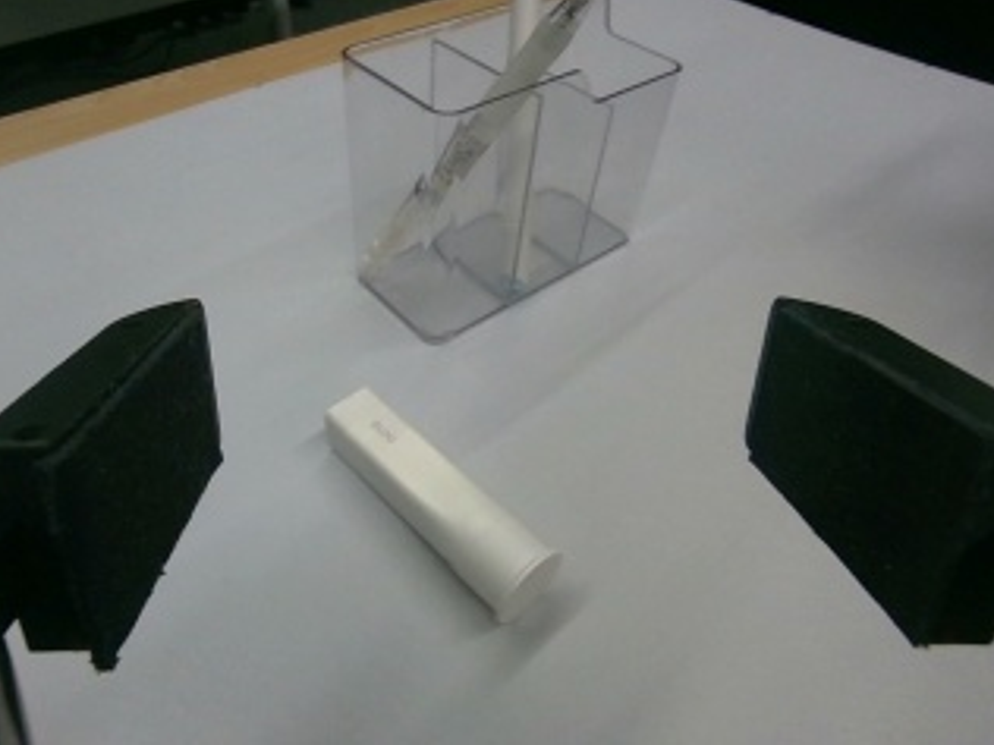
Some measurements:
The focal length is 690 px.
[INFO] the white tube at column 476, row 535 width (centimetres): 2.3
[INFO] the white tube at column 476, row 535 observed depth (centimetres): 20.2
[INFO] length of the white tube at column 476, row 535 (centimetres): 9.0
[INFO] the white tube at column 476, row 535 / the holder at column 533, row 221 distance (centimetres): 13.2
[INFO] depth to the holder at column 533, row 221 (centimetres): 27.3
